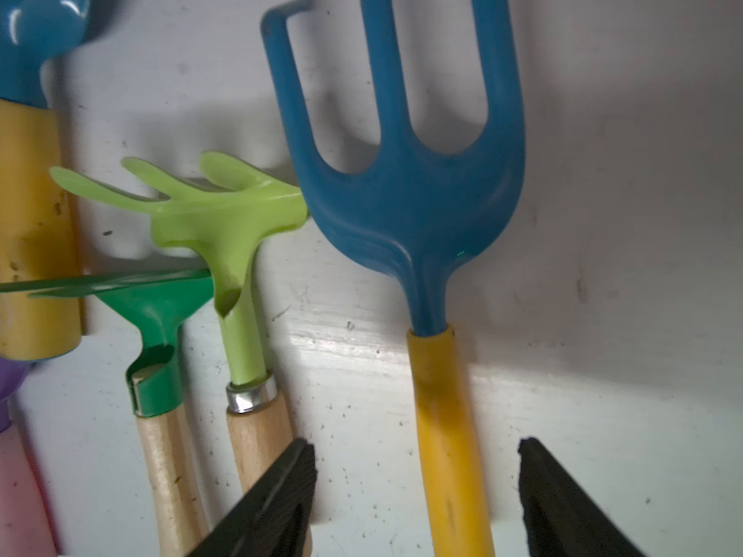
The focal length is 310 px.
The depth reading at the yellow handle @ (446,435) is 4 inches.
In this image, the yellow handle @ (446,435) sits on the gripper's right.
